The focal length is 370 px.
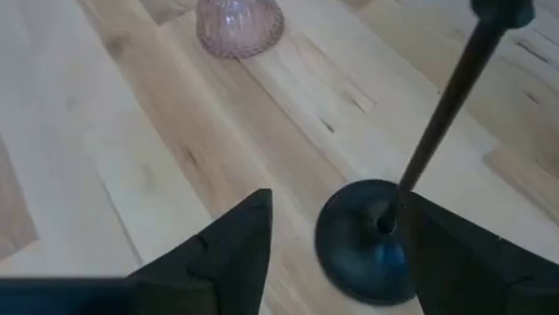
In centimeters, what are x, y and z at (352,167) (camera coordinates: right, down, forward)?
(4.6, 0.6, 22.7)

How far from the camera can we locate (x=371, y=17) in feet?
0.931

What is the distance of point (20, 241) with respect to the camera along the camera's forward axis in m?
0.224

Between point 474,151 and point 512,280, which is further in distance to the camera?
point 474,151

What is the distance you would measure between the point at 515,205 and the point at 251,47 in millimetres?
202

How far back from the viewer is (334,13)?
289mm

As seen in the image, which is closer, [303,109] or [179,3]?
[303,109]

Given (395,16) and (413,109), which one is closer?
(413,109)

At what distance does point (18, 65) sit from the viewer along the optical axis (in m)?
0.289

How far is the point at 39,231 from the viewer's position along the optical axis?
0.741 ft

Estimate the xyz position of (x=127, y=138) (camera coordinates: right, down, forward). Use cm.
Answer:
(-10.1, -1.3, 25.1)

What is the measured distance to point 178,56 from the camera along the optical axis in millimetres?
281

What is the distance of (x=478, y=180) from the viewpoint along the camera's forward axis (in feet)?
0.709

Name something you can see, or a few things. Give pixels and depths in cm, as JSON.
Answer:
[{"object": "slim black candle holder", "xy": [375, 241], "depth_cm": 19.4}]

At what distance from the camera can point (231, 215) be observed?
3.38 inches

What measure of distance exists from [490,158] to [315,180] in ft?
0.363

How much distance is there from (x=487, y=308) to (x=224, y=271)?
46 mm

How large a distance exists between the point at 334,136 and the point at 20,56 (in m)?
0.250
